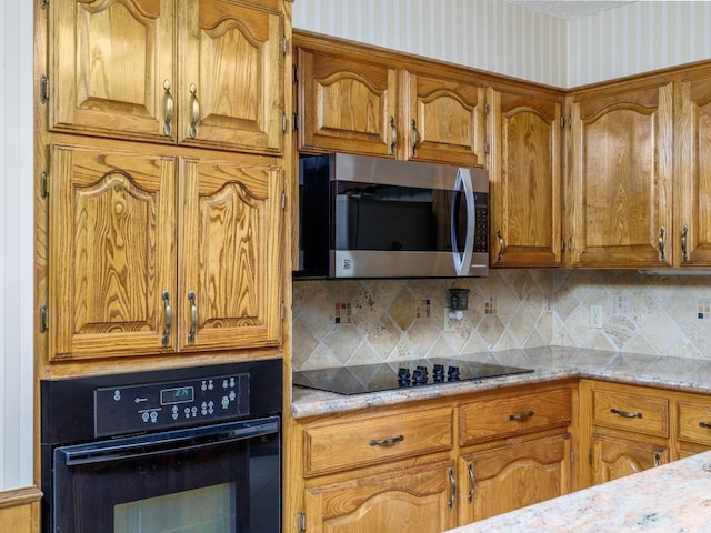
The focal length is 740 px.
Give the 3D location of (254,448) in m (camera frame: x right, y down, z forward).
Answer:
(-0.30, 0.54, 2.21)

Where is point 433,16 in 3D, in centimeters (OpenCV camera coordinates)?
(35, -111, 330)

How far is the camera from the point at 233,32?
2195 millimetres

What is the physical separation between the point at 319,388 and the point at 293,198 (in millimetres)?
670

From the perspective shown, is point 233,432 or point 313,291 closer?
point 233,432

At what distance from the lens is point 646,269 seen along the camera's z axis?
330cm

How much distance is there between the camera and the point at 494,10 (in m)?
3.54

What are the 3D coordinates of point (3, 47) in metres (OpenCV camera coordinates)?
(-0.86, -0.54, 1.82)

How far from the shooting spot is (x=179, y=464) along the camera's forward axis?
6.75 ft

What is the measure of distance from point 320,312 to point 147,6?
1.42m

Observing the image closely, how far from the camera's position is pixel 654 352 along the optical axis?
3.53 meters

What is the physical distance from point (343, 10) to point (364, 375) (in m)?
1.46

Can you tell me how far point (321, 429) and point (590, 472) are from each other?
4.39 ft

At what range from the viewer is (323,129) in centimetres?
268

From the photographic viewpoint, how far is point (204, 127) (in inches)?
84.4

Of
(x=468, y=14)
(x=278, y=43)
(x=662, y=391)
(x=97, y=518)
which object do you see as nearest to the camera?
(x=97, y=518)

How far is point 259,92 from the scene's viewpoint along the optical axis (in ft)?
7.40

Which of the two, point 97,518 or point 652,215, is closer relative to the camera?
point 97,518

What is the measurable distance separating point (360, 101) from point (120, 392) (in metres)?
1.41

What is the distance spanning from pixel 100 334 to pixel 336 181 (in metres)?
0.98

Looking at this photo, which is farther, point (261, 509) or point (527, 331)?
point (527, 331)

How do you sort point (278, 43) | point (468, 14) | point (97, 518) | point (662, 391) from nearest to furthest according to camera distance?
1. point (97, 518)
2. point (278, 43)
3. point (662, 391)
4. point (468, 14)

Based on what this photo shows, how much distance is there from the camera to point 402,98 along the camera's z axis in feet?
9.55
